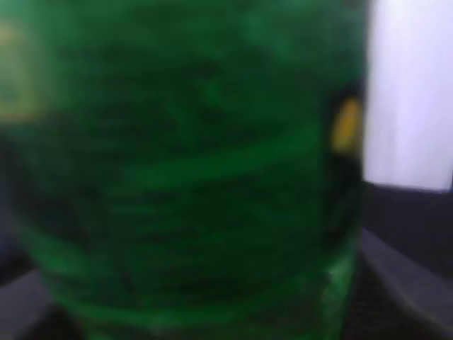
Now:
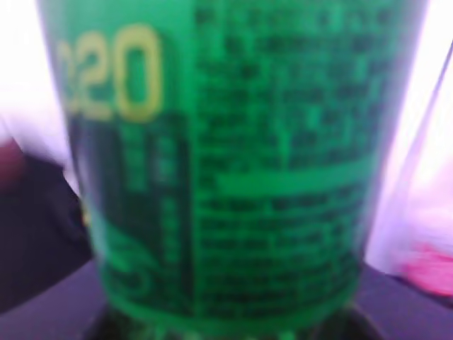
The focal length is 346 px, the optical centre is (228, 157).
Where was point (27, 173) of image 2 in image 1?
out of view
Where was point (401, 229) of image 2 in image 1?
out of view
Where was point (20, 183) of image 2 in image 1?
out of view
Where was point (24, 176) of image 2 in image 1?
out of view
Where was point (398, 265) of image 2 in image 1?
out of view
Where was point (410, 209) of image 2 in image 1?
out of view
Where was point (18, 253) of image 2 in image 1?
out of view
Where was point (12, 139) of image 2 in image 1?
out of view
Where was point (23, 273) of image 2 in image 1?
out of view
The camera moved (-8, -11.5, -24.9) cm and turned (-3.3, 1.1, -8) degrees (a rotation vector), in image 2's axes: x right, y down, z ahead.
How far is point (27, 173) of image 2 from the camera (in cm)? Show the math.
Match in image 1: out of view, so can't triangulate
Depth ≈ 60.5 cm
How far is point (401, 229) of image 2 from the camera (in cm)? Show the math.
Match in image 1: out of view, so can't triangulate
Depth ≈ 42.2 cm
